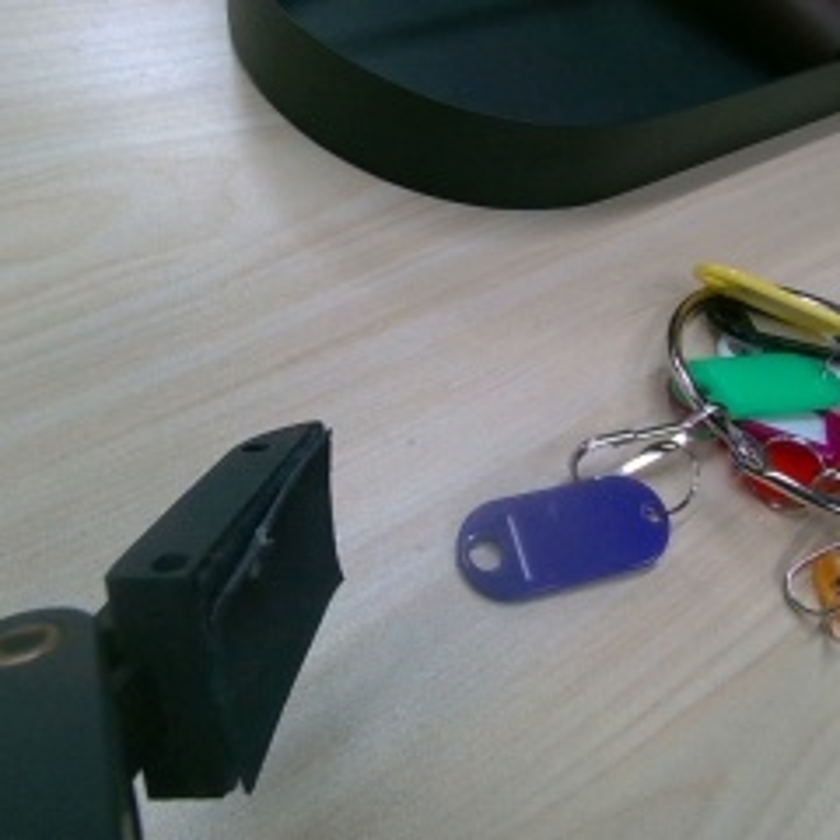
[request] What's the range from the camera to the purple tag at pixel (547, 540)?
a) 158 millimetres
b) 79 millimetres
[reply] a) 158 millimetres
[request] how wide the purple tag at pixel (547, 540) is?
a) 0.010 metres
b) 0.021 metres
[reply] b) 0.021 metres
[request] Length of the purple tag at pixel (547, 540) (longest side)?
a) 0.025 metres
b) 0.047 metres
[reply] b) 0.047 metres
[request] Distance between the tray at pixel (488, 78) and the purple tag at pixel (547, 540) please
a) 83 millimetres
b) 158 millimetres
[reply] b) 158 millimetres
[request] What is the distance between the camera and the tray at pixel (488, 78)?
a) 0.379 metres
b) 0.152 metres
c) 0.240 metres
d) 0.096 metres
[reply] c) 0.240 metres
